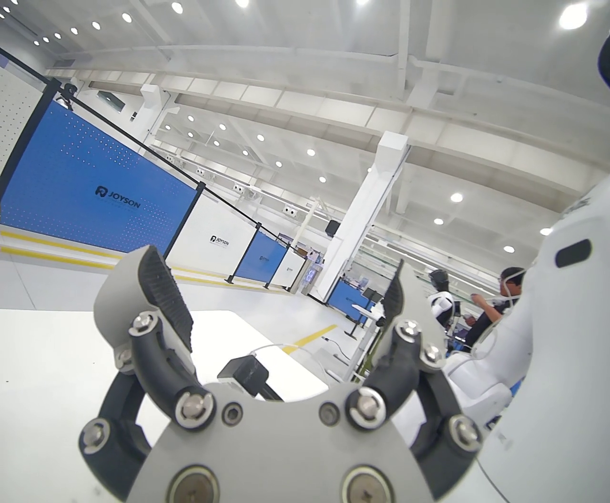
point [112, 242] depth from viewpoint - 2.09 m
point [529, 406] depth - 0.22 m
distance from camera to point [179, 266] - 2.91 m
estimated 3D distance, point [84, 217] to point [179, 266] - 1.22 m
point [217, 254] to point [180, 260] dist - 0.61 m
measured depth of point [217, 254] - 3.41 m
